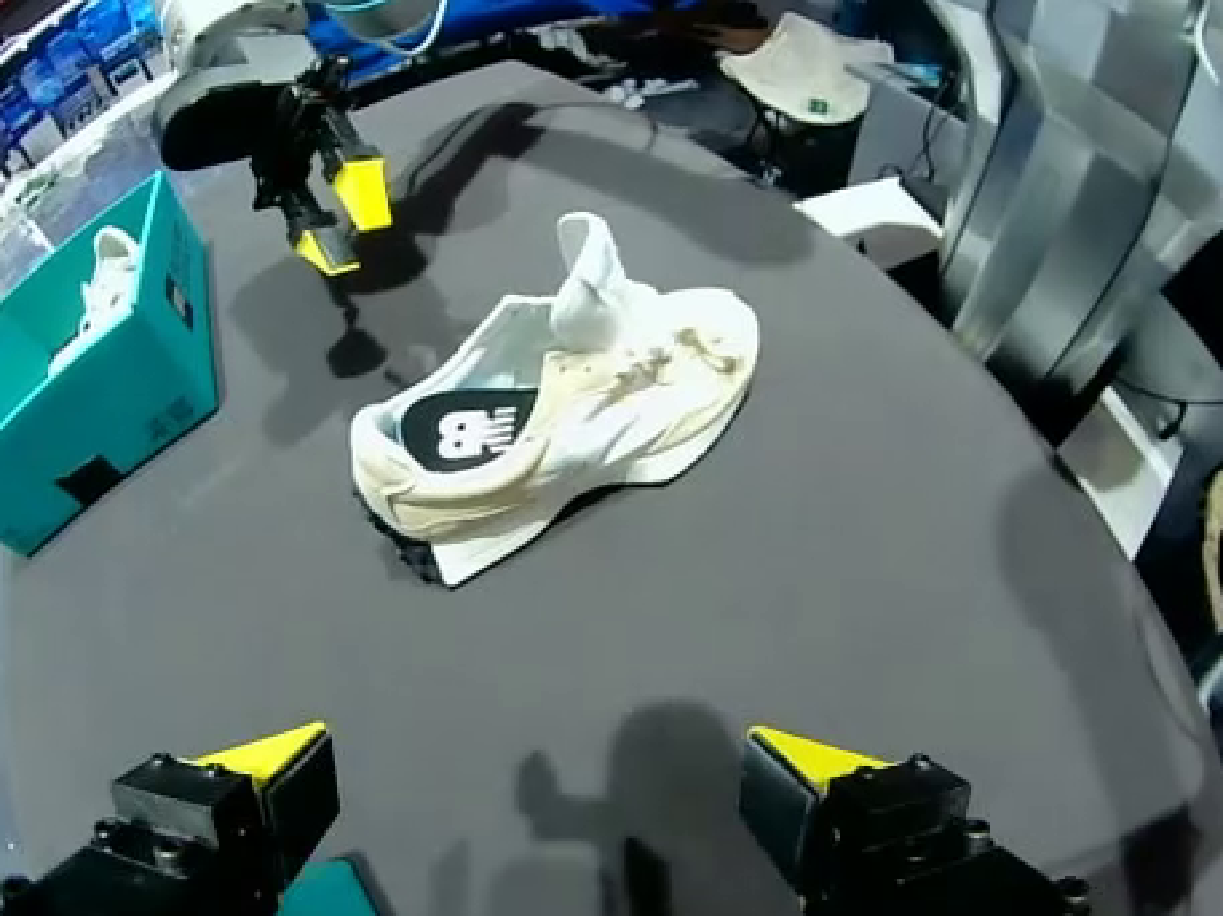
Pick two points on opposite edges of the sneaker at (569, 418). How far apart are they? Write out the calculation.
True size ≈ 13.7 cm
Endpoints: (479, 325), (633, 485)
Apparent size = sqrt((633 - 479)^2 + (485 - 325)^2) = 222 px
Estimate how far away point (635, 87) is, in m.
2.171
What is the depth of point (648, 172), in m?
0.535
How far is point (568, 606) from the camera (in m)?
0.339
